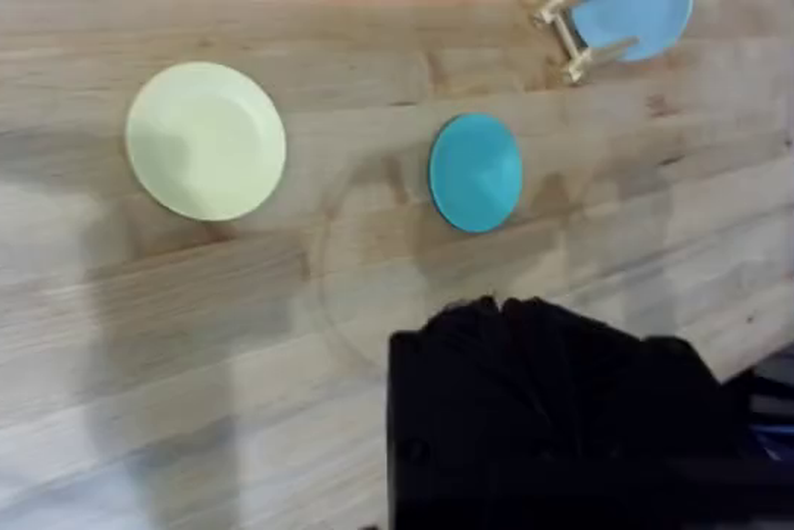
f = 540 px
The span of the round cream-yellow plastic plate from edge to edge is 11.3 cm.
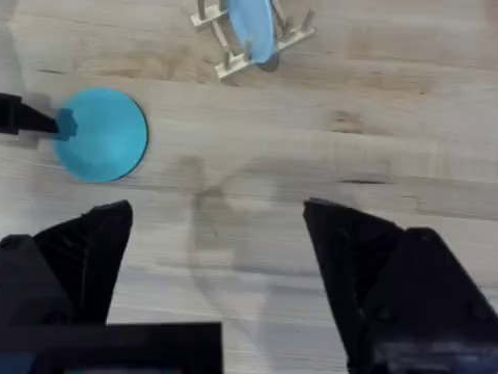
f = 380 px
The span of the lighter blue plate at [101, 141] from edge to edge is 11.0 cm.
